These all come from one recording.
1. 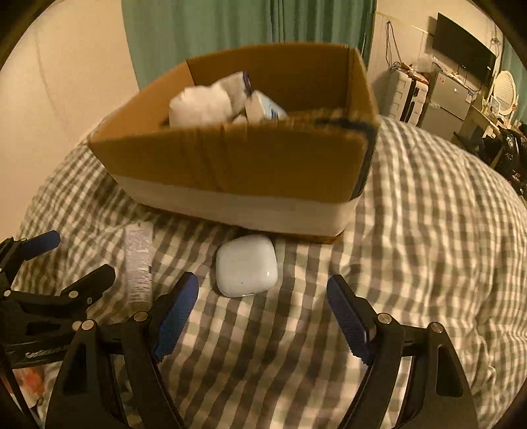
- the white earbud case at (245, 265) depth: 131 mm.
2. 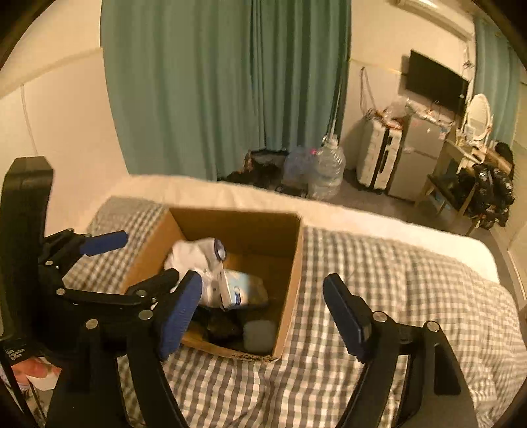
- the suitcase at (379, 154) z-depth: 1404 mm.
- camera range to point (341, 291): 92 mm.
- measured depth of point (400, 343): 59 mm.
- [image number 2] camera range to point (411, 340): 59 mm.
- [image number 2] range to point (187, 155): 1107 mm.
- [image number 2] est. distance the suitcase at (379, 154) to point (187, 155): 1440 mm.
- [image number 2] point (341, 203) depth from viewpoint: 1540 mm.
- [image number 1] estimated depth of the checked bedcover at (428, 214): 139 mm.
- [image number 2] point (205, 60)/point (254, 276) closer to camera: Point (254, 276).
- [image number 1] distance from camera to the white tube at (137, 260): 137 mm.
